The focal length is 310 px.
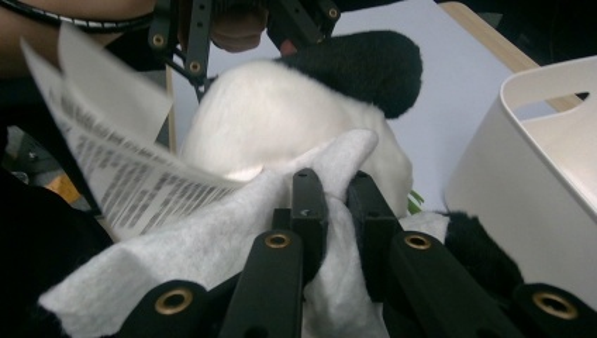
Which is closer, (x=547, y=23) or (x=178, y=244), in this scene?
(x=178, y=244)

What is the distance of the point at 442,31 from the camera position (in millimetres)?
534

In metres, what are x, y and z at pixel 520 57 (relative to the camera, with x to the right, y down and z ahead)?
(0.376, -0.189, 0.514)

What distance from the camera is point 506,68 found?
0.471m

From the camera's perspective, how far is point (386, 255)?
7.7 cm

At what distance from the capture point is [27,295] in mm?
294

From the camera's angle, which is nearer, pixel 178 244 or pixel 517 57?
pixel 178 244

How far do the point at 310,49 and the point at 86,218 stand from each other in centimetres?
41.4

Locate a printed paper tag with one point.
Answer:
(111, 162)

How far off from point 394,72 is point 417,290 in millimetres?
117

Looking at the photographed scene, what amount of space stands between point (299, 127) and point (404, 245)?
0.273ft

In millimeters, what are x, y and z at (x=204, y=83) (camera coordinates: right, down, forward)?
(-51, -46, 166)

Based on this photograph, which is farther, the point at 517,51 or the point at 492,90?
the point at 517,51

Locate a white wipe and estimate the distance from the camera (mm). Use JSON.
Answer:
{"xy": [211, 238], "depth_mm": 91}

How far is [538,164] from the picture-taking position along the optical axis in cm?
19.5

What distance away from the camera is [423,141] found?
15.35 inches

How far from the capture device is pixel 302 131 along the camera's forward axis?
0.140 metres

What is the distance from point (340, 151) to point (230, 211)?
45mm

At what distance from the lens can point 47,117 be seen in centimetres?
42.2
